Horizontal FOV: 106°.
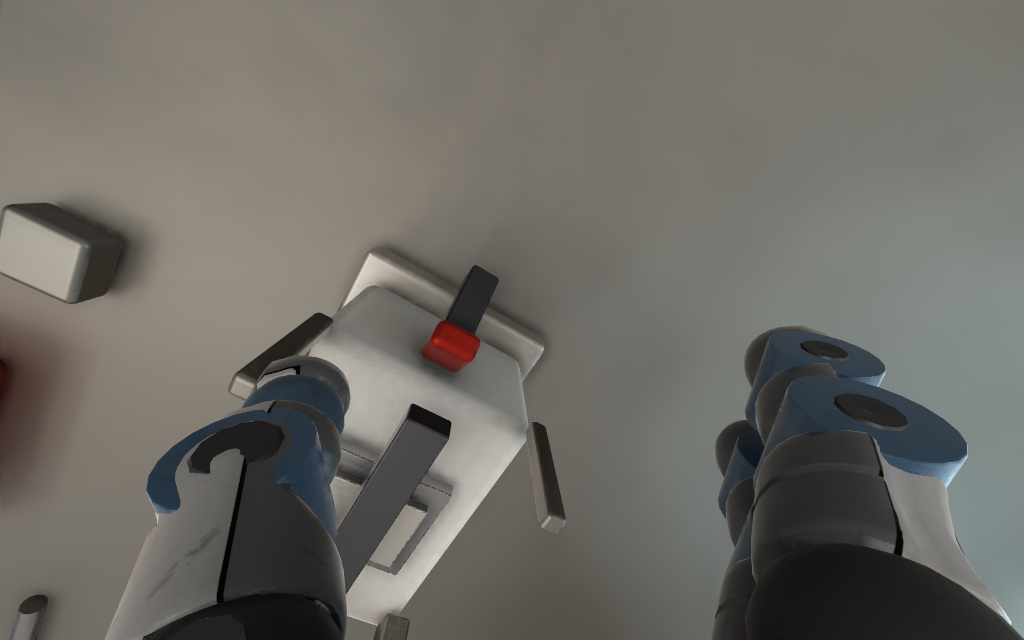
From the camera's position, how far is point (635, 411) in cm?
30.5

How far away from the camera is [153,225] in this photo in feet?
0.789

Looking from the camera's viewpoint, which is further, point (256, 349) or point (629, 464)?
point (629, 464)

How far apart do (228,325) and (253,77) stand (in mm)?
156

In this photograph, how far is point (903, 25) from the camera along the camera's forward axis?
225 mm

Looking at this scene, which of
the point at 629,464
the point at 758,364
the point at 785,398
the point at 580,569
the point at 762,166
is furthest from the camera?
the point at 580,569

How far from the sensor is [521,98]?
0.227 m

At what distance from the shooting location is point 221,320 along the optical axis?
0.263m

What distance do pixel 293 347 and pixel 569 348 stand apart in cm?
19.4

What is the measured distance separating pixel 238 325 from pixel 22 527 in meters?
0.270

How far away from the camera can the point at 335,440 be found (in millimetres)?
90

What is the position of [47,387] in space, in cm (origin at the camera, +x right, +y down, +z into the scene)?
(-32.9, 4.8, 27.3)

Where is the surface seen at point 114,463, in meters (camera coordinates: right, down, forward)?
(-0.306, 0.110, 0.297)

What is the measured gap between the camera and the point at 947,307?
288 millimetres

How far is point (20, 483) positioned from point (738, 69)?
587 mm

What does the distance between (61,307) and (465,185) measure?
27.9 centimetres

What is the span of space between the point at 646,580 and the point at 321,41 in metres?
0.493

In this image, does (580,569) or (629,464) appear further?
(580,569)

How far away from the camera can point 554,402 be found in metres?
0.299

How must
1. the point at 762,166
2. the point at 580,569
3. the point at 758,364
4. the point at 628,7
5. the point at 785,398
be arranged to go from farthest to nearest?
the point at 580,569, the point at 762,166, the point at 628,7, the point at 758,364, the point at 785,398

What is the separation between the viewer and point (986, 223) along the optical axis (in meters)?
0.268

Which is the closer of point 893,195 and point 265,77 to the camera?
point 265,77

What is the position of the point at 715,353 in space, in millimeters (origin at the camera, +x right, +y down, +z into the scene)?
(154, 25, 291)
